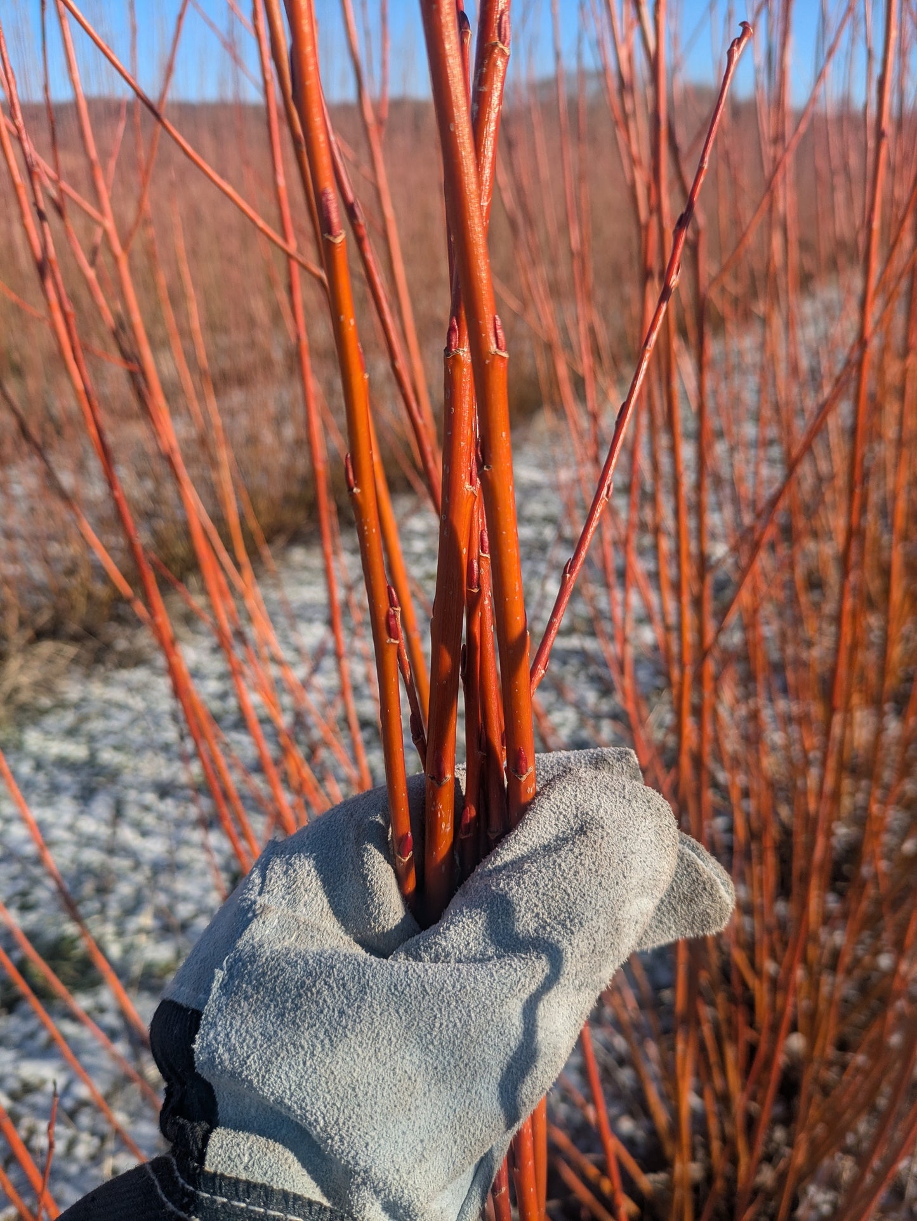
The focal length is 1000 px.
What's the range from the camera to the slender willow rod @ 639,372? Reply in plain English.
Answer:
316 mm or so.
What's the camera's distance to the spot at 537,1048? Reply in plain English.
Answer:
Looks like 263 mm.
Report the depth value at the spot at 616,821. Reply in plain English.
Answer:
Maybe 293 mm.
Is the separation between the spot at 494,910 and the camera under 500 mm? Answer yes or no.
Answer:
Yes.
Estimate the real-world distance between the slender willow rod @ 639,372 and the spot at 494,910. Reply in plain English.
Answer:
Close to 169 mm.
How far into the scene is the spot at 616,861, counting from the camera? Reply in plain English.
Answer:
The depth is 284 mm.
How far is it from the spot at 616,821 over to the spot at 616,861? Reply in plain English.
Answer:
Estimated: 13 mm.
